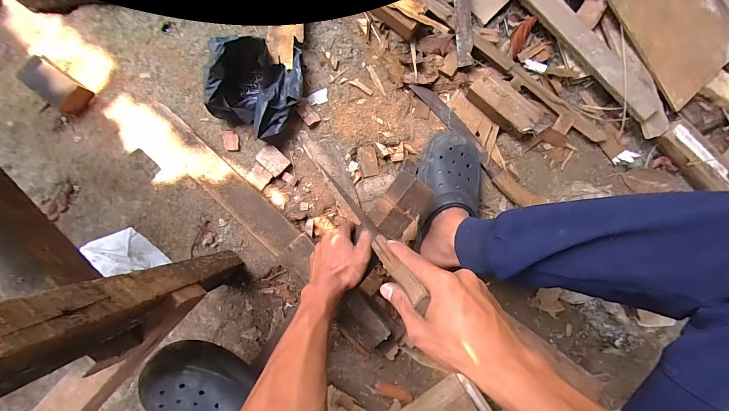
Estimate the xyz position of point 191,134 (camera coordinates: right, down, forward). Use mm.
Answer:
(-315, -129, 591)

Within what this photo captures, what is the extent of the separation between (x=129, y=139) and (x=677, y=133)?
3.524ft

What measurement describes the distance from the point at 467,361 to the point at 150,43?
77.9cm

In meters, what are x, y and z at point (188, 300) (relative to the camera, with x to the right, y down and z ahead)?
(-0.201, 0.109, 0.369)

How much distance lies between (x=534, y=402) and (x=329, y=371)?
0.460 metres

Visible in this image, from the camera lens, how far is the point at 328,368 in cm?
61.9

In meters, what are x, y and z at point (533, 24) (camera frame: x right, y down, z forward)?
(0.341, -0.364, 0.653)

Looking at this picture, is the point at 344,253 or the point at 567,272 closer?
the point at 567,272

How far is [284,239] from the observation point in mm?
594

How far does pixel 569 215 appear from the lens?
39.5 cm

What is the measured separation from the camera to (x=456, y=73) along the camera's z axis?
676 millimetres

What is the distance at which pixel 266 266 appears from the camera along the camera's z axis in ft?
2.054

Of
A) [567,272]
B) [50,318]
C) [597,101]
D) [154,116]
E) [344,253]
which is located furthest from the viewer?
[597,101]

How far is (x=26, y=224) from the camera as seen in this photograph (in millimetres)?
320

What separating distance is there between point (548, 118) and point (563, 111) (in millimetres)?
30

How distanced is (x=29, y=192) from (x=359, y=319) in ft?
2.177

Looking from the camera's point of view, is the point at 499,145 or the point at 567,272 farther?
the point at 499,145

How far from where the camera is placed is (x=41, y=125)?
62.2 cm

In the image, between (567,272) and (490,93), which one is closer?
(567,272)

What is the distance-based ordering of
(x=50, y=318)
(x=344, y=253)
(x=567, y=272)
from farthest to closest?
(x=344, y=253) → (x=567, y=272) → (x=50, y=318)

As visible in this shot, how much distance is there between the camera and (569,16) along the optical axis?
624mm

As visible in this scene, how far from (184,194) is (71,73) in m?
0.325

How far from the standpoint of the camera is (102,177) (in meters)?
0.617
